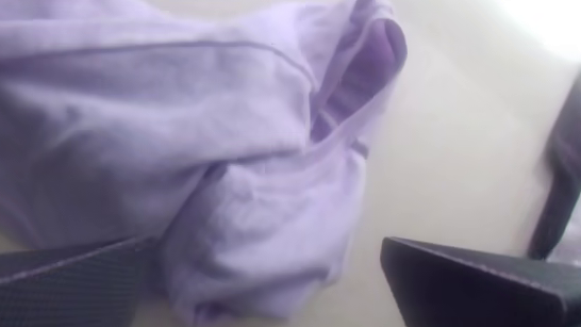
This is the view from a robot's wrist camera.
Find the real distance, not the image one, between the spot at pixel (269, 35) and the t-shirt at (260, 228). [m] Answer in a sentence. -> The distance is about 0.078 meters.
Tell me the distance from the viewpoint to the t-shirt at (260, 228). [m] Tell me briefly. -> 0.125 meters or so.
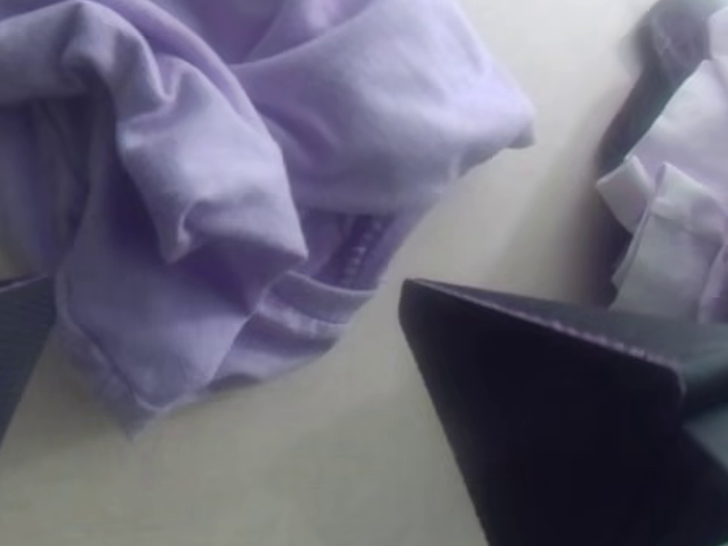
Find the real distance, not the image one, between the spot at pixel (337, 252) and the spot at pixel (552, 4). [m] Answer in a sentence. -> The distance is about 0.173 meters.
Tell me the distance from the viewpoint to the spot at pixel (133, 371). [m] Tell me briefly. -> 0.155 meters or so.
